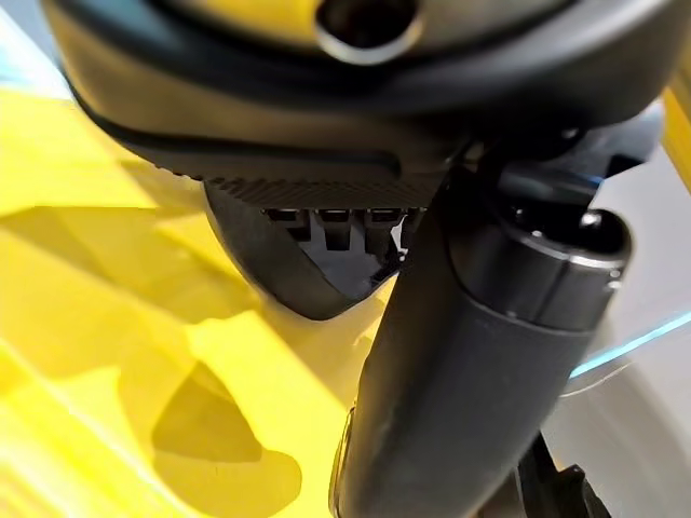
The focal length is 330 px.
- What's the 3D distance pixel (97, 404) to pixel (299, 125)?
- About 0.136 meters
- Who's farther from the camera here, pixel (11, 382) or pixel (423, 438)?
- Pixel (11, 382)
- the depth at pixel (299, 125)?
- About 0.053 meters
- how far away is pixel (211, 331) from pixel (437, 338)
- About 0.149 meters
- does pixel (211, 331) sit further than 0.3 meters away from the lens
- No
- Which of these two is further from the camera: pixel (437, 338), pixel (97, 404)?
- Pixel (97, 404)
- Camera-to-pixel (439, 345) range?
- About 0.068 meters
